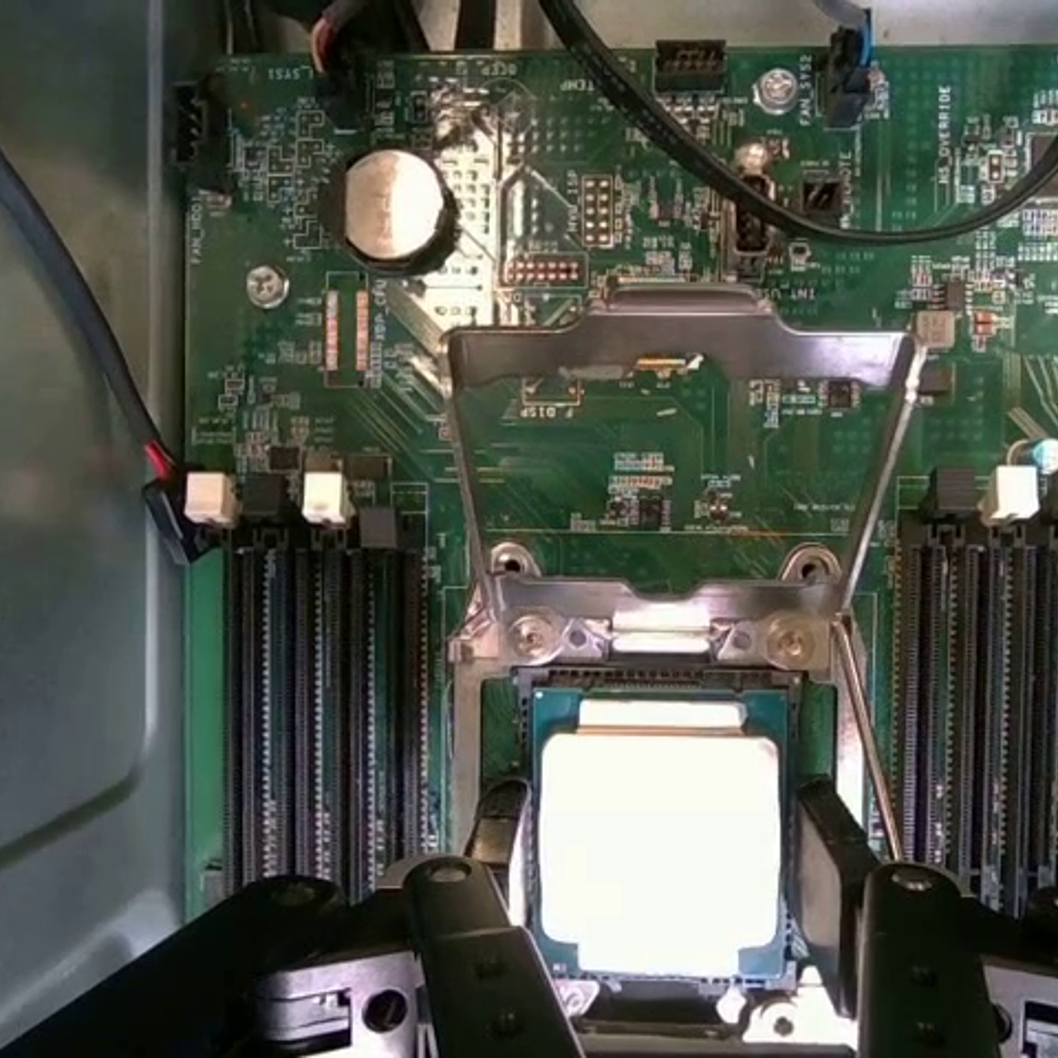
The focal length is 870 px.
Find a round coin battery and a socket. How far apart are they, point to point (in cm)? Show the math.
Round coin battery: at (393, 206), depth ~ 15.9 cm
Socket: at (657, 682), depth ~ 15.8 cm
Difference in the image plane ~ 10.0 cm
Depth difference = 15.9 - 15.8 = 0.1 cm
Straight-line distance = sqrt(difference in the image plane**2 + depth difference**2) = sqrt(10.0**2 + 0.1**2) = 10.0 cm
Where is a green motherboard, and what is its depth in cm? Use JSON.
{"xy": [607, 441], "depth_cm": 16.3}
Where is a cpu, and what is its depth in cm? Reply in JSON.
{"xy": [660, 849], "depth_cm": 15.6}
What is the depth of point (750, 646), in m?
0.157
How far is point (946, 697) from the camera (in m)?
0.159
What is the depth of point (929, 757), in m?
0.159
